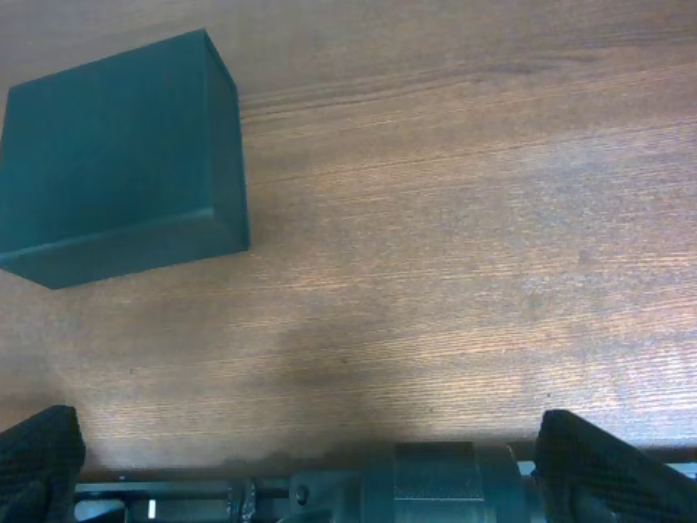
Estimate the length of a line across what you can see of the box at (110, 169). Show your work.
Actual size: about 19.4 cm
Edges: (89, 65), (131, 273)
Size in the image = sqrt((131 - 89)^2 + (273 - 65)^2) = 212 px
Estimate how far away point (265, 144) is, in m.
0.46
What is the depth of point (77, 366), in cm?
43.1
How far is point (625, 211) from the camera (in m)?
0.36
